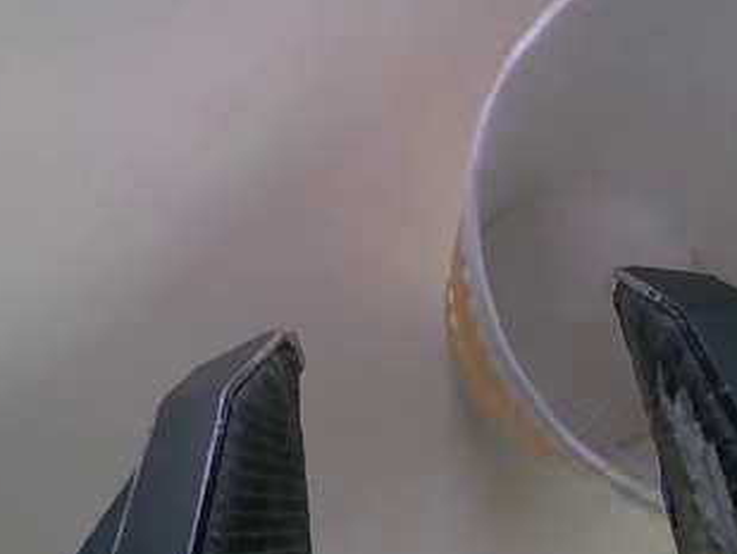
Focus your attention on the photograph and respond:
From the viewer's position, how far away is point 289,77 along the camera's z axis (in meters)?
0.180

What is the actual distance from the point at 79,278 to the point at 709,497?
0.124 metres

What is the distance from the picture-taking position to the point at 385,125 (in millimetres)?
181

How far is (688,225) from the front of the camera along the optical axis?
0.190 metres

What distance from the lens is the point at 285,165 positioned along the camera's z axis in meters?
0.177

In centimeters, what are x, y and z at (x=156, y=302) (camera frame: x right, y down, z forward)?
(-3.8, 0.5, 16.9)

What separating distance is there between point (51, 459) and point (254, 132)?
6.9cm

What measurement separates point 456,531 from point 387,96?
0.271 ft

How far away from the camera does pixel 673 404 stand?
8.0cm

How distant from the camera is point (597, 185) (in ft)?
0.614

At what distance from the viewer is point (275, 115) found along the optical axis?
178 mm

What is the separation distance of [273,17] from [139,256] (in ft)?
0.173

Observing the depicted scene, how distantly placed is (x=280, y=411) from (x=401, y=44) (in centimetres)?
11.1

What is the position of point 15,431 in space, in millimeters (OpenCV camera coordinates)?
(-61, 27, 161)

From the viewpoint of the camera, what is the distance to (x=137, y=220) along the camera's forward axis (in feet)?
0.561

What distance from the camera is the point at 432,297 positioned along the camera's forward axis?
17.6 cm

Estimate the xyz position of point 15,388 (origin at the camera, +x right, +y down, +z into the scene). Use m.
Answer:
(-0.061, 0.019, 0.163)

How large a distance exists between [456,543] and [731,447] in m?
0.106
